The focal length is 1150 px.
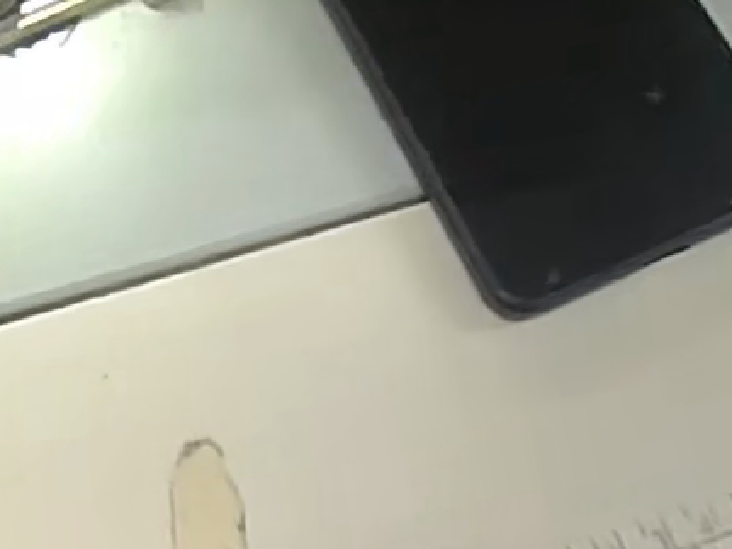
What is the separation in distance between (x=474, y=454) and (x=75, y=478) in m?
0.083

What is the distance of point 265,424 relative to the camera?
9.61 inches

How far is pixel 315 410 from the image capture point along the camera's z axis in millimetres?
245

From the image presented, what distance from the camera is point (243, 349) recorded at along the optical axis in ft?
0.814

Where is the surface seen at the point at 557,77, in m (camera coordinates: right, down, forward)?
(0.043, -0.045, 0.266)

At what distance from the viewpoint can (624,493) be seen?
9.74 inches

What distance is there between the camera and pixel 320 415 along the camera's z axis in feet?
0.805

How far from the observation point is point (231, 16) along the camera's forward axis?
0.273m

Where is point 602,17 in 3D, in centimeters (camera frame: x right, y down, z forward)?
(5.4, -6.0, 26.9)

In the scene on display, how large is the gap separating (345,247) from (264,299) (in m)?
0.022

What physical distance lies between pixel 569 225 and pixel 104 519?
4.57 inches

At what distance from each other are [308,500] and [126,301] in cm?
5.8

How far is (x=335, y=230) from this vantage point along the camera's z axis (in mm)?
257

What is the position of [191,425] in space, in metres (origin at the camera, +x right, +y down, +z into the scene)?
(-0.037, 0.032, 0.243)

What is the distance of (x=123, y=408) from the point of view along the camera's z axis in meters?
0.244

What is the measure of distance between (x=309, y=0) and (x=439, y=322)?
0.275ft

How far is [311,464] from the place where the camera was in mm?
242

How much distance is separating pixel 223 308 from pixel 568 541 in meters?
0.086
